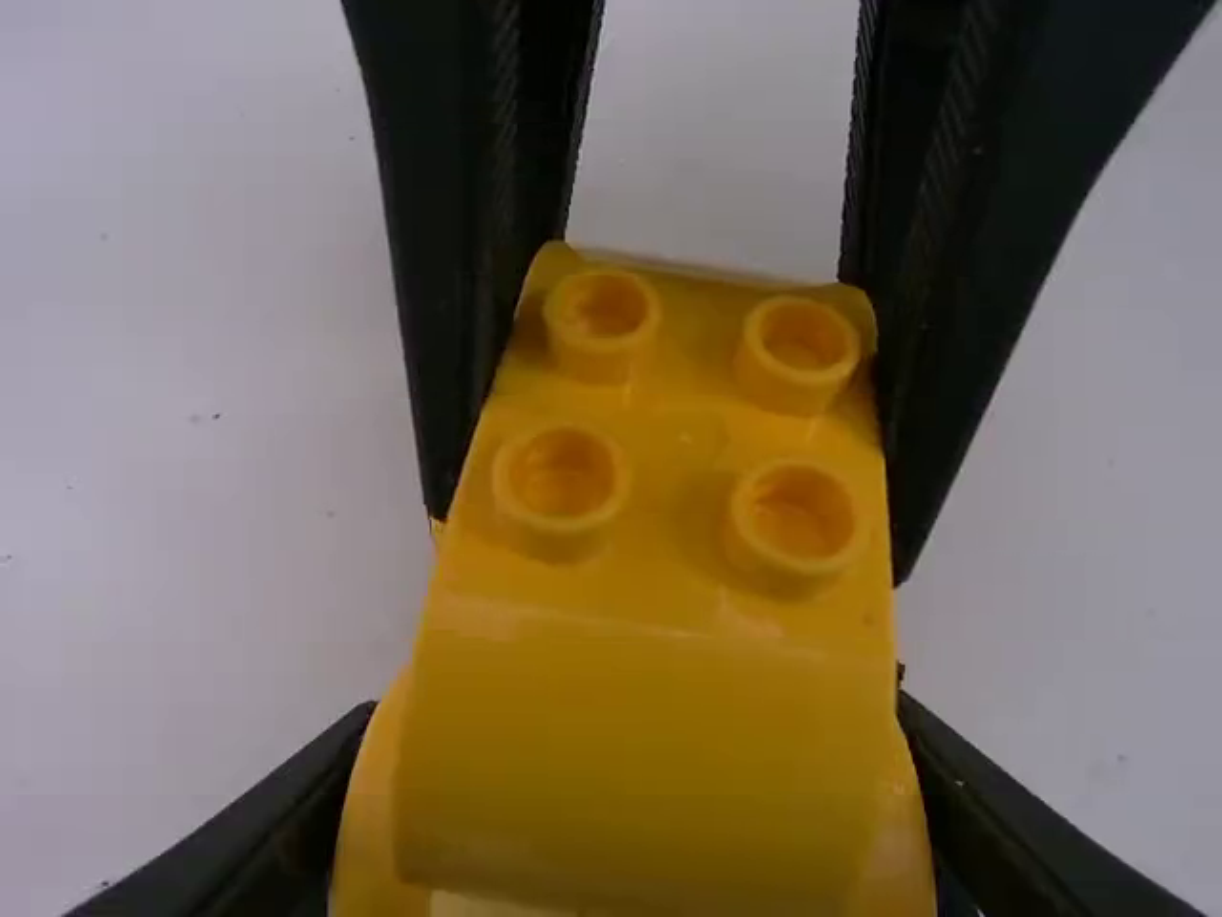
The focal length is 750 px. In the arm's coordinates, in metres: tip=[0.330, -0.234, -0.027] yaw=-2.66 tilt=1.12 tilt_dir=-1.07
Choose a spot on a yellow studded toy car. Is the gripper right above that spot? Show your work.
Yellow studded toy car: pixel (650, 726)
Where the gripper would land: (631, 736)
Offset right in the image ≈ 0.004 m
Offset up in the image ≈ -0.014 m
Image right, in the arm's axes = (cos(yaw), sin(yaw)) = (cos(-2.66), sin(-2.66)) = (-0.886, -0.463)
Image up, in the arm's axes = (-sin(yaw), cos(yaw)) = (0.463, -0.886)
Move = offset right × image right + offset up × image up = 0.004 × (-0.886, -0.463) + (-0.014) × (0.463, -0.886) = (-0.010, 0.011) m
Target = tip + move = (0.330, -0.234) + (-0.010, 0.011) = (0.320, -0.223) m
Length of the move = √((-0.010)² + 0.011²) = 0.015 m
Lined up (within 0.02 m)? 0.015 < 0.02, so yes
